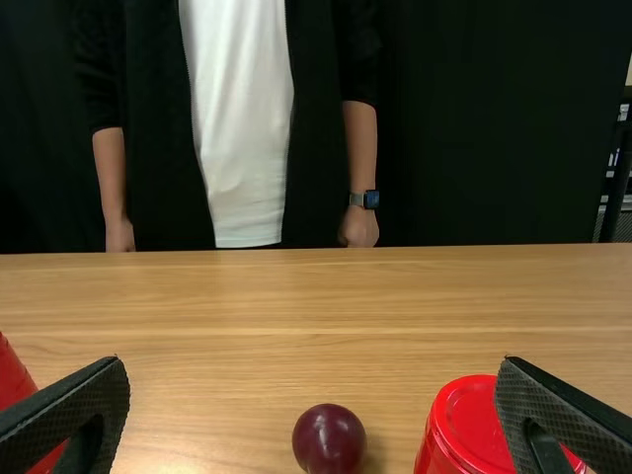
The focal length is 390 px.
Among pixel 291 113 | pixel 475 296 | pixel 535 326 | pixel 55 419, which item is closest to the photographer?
pixel 55 419

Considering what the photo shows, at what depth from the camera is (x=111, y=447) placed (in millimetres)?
88

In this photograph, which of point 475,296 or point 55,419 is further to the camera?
point 475,296

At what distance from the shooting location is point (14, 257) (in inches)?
27.20

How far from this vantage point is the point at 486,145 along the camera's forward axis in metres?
0.801

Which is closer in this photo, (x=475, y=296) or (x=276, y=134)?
(x=475, y=296)

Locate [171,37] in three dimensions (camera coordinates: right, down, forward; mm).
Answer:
(-217, -317, 597)

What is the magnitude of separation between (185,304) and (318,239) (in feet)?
0.926

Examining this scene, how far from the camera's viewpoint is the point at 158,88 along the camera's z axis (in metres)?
0.622

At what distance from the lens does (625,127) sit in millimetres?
905

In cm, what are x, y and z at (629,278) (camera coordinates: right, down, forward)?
(41.6, 5.2, 49.3)

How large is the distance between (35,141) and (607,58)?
1.185 metres

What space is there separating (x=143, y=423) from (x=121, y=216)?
1.739ft

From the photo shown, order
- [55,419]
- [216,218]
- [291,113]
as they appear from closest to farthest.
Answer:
[55,419] → [291,113] → [216,218]

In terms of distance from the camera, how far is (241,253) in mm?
649

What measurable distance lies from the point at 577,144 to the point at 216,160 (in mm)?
742

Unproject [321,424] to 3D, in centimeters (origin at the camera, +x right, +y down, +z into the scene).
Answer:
(0.8, 12.7, 26.1)

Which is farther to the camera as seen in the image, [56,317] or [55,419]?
[56,317]

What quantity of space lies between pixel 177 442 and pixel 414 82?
0.736 metres

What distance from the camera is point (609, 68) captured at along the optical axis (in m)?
0.752

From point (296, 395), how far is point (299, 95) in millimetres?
466

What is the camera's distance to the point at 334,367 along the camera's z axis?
0.375 meters

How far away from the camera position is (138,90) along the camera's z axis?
62.8 cm
